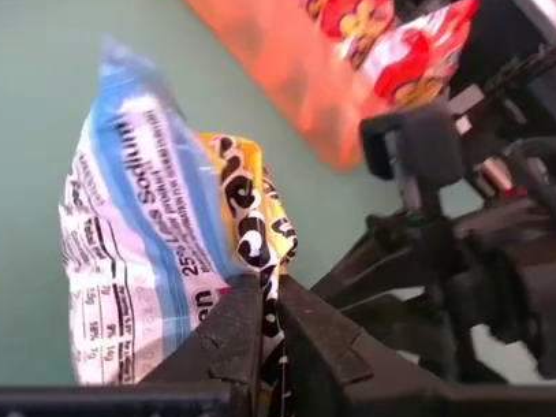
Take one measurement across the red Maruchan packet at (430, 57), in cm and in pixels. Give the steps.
Real size ≈ 5.5 cm
Edges: (412, 20), (445, 85)
Size in pixels = √((445 − 412)² + (85 − 20)²) = 73 px
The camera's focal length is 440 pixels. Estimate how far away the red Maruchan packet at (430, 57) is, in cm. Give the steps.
Distance from the camera = focal length × real size ÷ size in pixels = 440 × 5.5 ÷ 73 = 33.2 cm
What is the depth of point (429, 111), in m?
0.204
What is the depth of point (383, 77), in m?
0.325
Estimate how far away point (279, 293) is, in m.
0.093
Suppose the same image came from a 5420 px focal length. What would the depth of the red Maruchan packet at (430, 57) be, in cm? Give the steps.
Distance from the camera = focal length × real size ÷ size in pixels = 5420 × 5.5 ÷ 73 = 408.4 cm
